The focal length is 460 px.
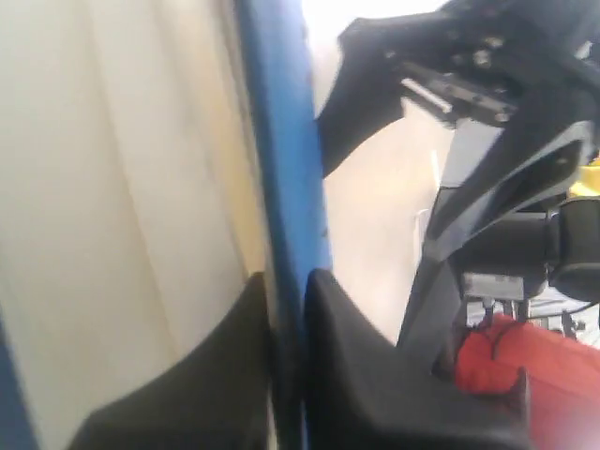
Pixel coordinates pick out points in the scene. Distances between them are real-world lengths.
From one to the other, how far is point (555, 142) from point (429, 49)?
0.072 m

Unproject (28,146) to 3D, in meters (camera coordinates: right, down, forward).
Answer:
(-0.073, -0.015, 0.125)

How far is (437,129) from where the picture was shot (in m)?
0.549

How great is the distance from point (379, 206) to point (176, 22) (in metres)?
0.232

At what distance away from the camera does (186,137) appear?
179 millimetres

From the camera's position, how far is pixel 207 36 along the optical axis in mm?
190

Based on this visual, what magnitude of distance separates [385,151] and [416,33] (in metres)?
0.173

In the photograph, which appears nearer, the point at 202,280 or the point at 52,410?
the point at 52,410

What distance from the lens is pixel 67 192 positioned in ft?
0.444

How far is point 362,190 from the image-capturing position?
0.335 meters

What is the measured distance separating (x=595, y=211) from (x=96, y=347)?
1.603ft

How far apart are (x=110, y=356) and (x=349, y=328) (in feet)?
0.316

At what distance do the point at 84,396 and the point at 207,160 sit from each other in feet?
0.308

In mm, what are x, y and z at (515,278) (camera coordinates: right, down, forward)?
(230, 79, 492)

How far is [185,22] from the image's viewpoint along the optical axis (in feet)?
0.589

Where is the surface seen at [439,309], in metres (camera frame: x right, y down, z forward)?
(0.149, 0.112, 0.490)

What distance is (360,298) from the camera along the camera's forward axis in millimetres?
331

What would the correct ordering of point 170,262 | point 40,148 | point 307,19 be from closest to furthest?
point 40,148 < point 170,262 < point 307,19

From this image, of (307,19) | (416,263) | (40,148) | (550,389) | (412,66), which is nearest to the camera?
(40,148)

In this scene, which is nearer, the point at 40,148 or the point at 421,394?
the point at 421,394

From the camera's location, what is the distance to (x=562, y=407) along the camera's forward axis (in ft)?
5.051

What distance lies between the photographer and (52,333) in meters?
0.132

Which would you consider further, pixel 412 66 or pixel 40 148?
pixel 412 66
